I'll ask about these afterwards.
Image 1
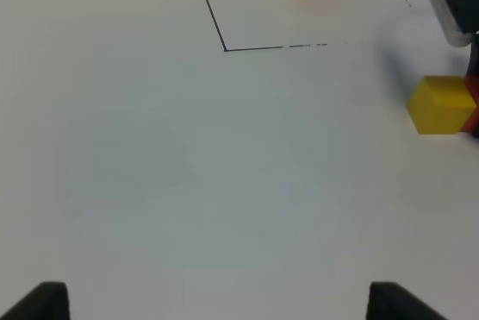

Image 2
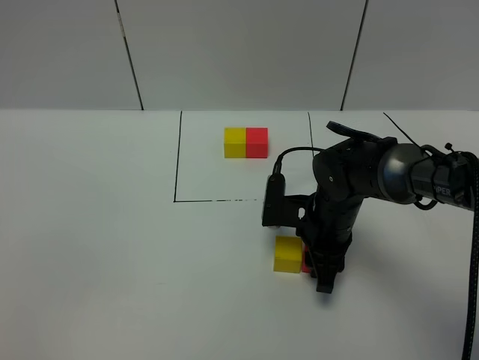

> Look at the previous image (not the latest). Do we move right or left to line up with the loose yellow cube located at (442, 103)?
Hmm, right.
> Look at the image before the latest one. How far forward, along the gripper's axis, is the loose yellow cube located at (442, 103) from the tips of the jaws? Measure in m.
Something like 0.330 metres.
